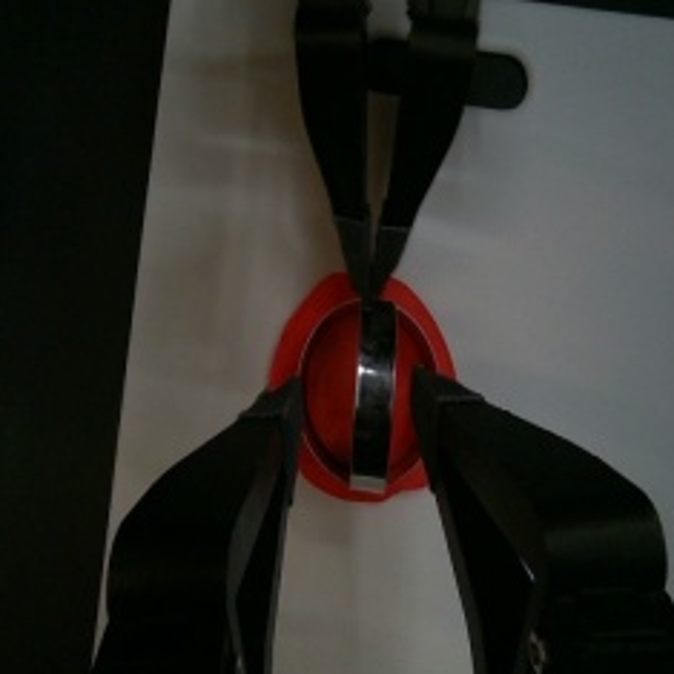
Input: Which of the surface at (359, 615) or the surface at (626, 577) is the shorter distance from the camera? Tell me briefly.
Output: The surface at (626, 577) is the nearer one.
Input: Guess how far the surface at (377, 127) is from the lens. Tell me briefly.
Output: 19.2 centimeters from the camera.
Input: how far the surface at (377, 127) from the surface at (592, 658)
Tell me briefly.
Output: Approximately 16.4 centimeters.
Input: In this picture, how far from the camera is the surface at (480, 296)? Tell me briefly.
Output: The depth is 18.3 centimeters.
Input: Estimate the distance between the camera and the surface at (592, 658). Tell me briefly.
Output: Close to 6.5 centimeters.
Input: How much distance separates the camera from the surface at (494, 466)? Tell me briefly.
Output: The depth is 8.7 centimeters.
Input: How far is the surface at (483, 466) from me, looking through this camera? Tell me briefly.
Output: Depth: 9.3 centimeters.
